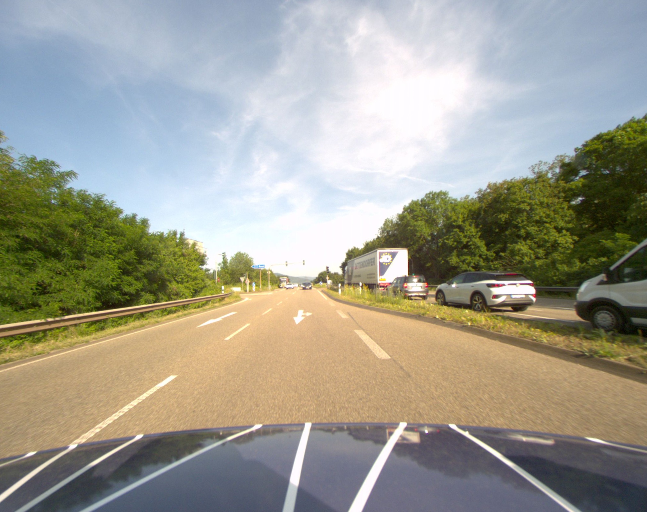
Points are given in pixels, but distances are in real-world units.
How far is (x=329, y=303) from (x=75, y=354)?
47.3 feet

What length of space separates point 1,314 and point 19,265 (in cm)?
322

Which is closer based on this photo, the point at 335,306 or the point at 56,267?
the point at 56,267

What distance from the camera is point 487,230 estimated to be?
38.1 metres

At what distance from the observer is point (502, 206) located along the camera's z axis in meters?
35.9

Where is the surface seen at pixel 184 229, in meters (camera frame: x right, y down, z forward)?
(-16.84, -3.10, 33.46)

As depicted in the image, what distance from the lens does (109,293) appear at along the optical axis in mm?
12829

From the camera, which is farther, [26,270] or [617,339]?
[26,270]

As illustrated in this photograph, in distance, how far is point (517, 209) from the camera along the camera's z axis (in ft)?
114

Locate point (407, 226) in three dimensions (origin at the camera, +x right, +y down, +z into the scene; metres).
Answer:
(14.52, -4.86, 50.46)

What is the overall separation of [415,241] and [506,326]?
3957 centimetres

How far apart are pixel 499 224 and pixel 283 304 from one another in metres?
31.2

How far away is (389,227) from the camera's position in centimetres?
5855

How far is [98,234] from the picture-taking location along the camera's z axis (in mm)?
12514

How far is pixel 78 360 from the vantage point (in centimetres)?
611

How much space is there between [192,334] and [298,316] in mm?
4969

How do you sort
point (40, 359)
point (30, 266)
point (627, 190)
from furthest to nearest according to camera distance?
point (627, 190), point (30, 266), point (40, 359)

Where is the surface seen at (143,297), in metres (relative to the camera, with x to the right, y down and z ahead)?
(-9.94, 2.28, 14.82)

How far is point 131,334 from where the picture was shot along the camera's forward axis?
9.32 m

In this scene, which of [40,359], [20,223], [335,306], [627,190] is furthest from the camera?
[627,190]

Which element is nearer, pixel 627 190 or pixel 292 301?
pixel 292 301

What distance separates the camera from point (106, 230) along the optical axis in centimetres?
1281

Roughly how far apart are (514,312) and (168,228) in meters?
32.2
